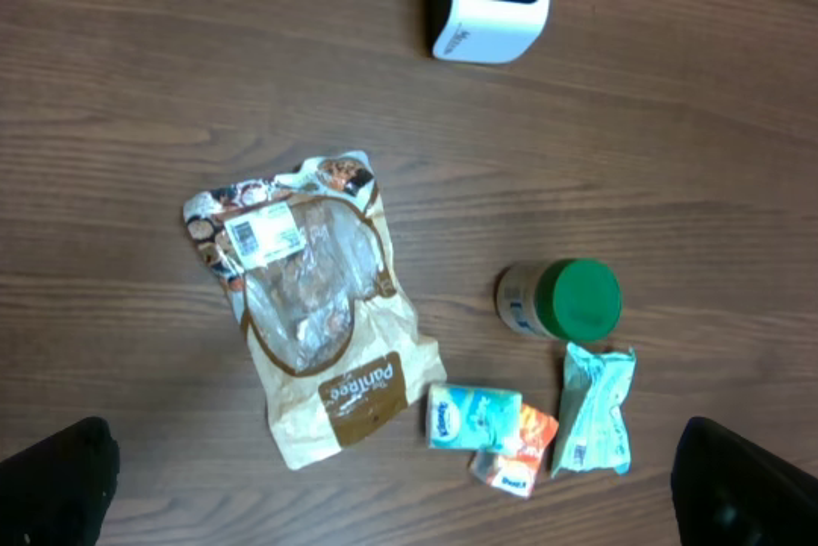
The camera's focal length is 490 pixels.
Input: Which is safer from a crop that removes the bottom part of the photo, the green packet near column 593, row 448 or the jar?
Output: the jar
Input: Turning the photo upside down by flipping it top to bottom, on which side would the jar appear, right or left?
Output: right
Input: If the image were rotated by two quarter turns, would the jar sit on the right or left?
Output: left
